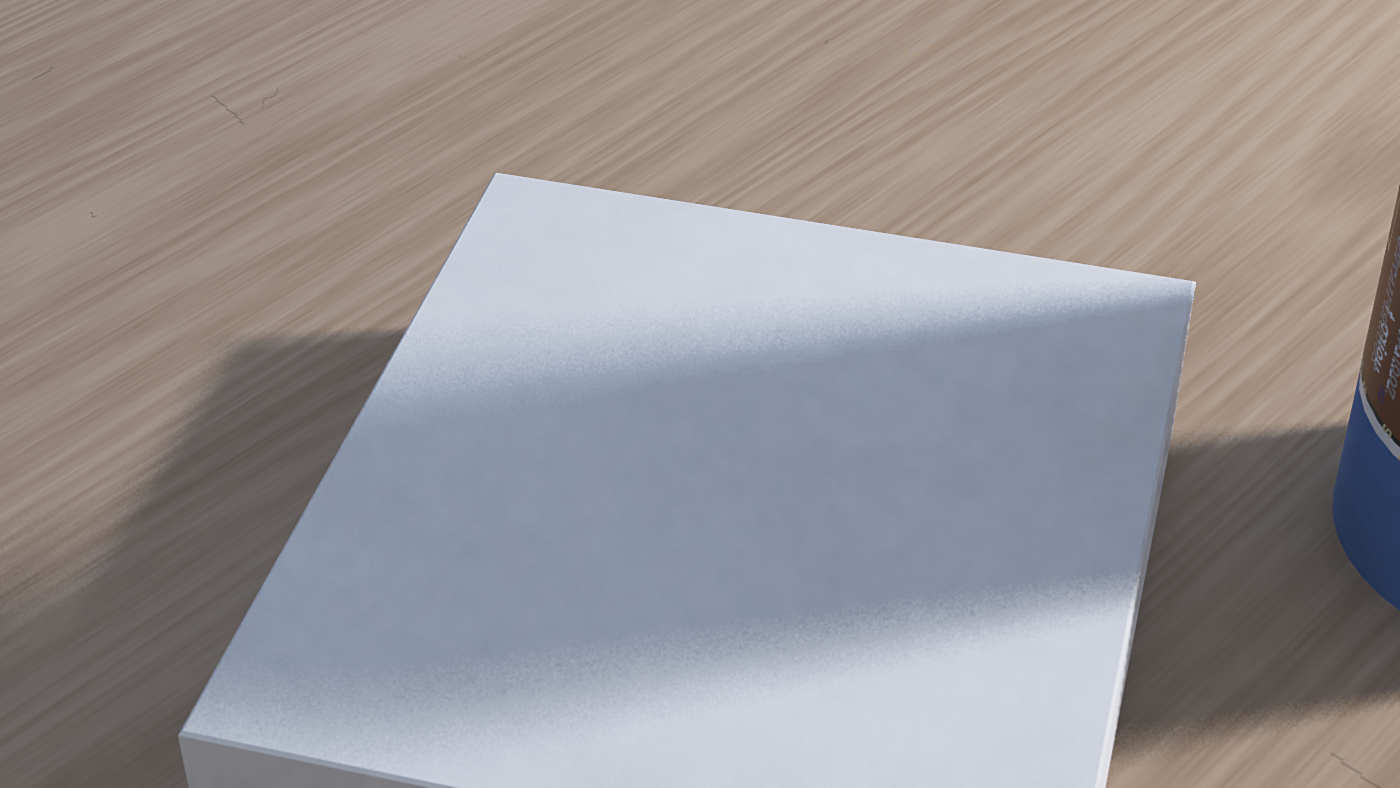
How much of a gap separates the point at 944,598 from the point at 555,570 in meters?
0.082

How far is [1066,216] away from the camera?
708mm

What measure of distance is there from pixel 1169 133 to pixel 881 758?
0.306 m

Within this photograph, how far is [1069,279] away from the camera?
1.987 ft

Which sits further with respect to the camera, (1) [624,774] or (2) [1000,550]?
(2) [1000,550]

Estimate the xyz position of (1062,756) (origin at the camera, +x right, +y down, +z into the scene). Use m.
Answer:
(0.071, 0.071, 0.491)

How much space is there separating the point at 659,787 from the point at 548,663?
0.131 feet

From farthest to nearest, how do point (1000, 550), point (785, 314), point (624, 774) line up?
1. point (785, 314)
2. point (1000, 550)
3. point (624, 774)

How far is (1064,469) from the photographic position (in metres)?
0.554

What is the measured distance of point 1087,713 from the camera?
500 millimetres

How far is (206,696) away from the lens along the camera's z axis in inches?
19.84

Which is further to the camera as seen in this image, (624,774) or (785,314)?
(785,314)

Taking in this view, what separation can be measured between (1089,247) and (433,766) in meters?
0.285

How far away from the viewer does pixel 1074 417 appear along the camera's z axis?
567 millimetres

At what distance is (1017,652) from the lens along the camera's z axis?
1.681ft

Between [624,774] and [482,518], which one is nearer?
[624,774]

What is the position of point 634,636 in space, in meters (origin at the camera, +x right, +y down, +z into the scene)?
(-0.013, 0.050, 0.516)

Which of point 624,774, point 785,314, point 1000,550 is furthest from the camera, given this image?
point 785,314

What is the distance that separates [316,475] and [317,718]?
13.7 cm

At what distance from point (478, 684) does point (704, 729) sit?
0.154ft

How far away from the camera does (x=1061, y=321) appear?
593 mm

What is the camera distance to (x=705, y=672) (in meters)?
0.508

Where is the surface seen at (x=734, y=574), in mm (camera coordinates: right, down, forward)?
(7, 38, 530)
